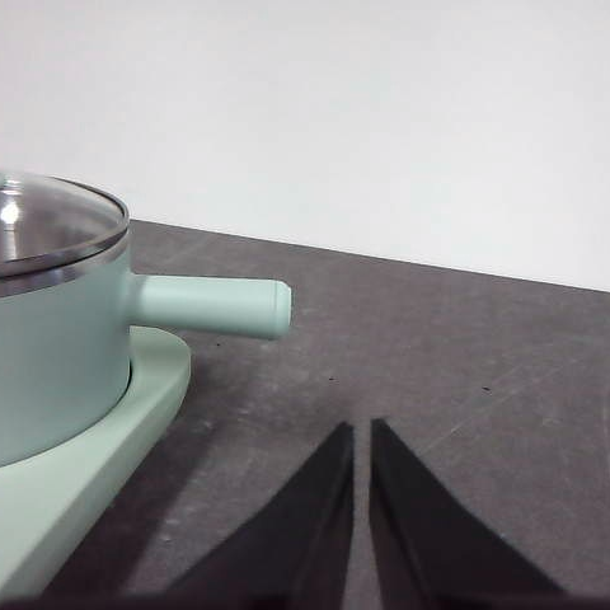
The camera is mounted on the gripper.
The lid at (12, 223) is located 9.7 in from the end effector's fingertips.
